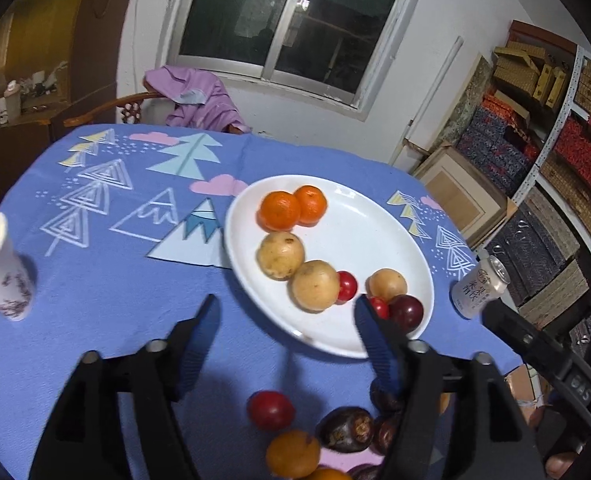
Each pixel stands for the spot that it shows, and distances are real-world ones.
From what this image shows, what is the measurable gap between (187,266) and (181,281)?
0.018 metres

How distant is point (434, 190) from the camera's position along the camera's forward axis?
1.229m

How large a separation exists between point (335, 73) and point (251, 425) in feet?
4.806

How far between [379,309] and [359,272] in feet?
0.241

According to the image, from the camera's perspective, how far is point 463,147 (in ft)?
3.906

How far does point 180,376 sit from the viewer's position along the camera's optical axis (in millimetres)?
62

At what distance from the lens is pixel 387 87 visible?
1.066 meters

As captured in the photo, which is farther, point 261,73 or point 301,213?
point 261,73

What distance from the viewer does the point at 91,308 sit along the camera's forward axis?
149mm

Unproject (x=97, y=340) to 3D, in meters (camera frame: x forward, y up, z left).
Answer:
(0.135, -0.083, 0.161)

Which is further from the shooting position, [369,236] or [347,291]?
[369,236]

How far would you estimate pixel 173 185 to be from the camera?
11.24 inches

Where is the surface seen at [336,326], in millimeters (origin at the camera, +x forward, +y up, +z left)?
(217, -82, -39)

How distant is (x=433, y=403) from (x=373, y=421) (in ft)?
0.484

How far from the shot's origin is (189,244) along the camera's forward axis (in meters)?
0.235

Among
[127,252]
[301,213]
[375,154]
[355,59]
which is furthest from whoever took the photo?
[375,154]

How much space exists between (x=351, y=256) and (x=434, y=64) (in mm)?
1396

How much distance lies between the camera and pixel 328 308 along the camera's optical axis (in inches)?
9.02

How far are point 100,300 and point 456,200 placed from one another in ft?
4.657

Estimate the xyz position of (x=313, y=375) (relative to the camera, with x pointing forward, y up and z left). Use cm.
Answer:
(18.3, -11.6, -1.6)

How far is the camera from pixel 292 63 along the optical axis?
103.7 cm

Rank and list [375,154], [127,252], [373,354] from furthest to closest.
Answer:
[375,154], [127,252], [373,354]

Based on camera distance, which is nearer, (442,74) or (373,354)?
(373,354)
